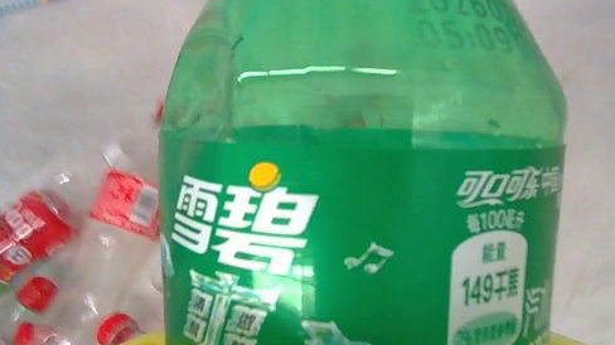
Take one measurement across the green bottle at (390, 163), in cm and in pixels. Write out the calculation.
Physical size ≈ 5.4 cm
Edge pixels: (161, 163), (562, 163)
Apparent size = 562 - 161 = 401 px
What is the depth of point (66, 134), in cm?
56.6
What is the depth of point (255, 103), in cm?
6.1
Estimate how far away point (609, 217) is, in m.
0.358
